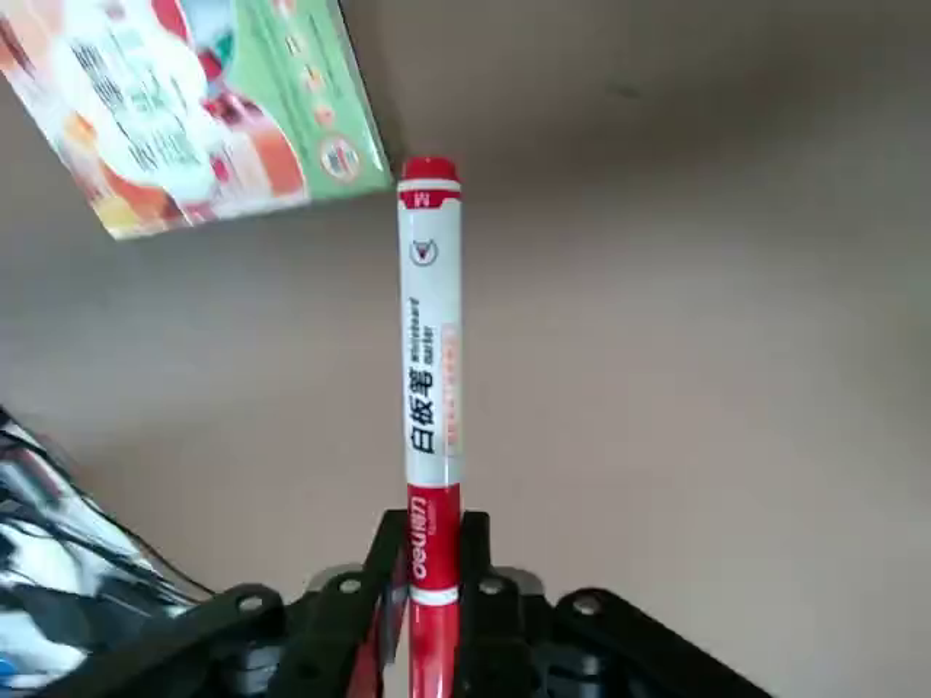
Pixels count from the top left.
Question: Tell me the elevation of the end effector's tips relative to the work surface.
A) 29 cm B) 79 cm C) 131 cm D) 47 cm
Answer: A)

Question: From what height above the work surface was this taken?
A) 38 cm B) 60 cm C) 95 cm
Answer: A)

